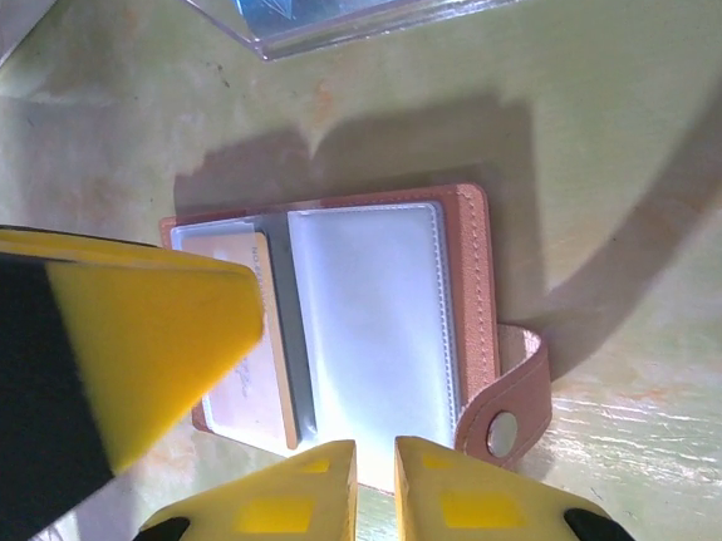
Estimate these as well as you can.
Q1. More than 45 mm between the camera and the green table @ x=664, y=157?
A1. yes

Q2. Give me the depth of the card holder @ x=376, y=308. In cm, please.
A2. 15.2

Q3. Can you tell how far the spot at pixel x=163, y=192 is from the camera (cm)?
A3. 23.2

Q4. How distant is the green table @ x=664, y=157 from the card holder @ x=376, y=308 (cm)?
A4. 8.6

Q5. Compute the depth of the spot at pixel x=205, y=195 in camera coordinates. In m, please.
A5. 0.213

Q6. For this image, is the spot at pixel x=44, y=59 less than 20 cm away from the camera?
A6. no

